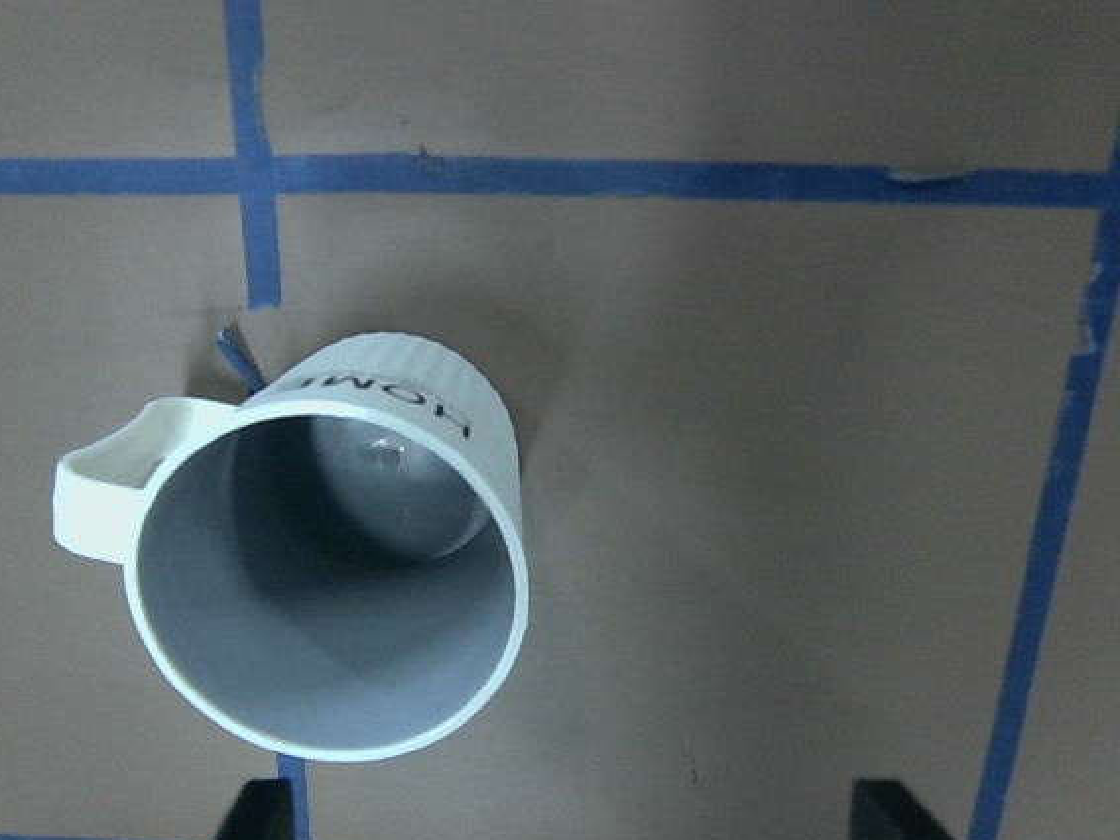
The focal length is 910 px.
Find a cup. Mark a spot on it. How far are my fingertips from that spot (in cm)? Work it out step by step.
Where the fingertips would meet: at (566, 803), depth ≈ 16.0 cm
Cup: at (335, 569), depth ≈ 28.2 cm
Forward = object depth − fingertip depth = 28.2 − 16.0 = 12.2 cm
Right of the fingertips ≈ -6.2 cm
Down from the fingertips ≈ -2.8 cm
Total distance = √(forward² + right² + down²) = √(12.2² + (-6.2)² + (-2.8)²) = 14.0 cm
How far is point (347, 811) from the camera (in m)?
0.325
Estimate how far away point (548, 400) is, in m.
0.274
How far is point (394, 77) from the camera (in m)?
0.247
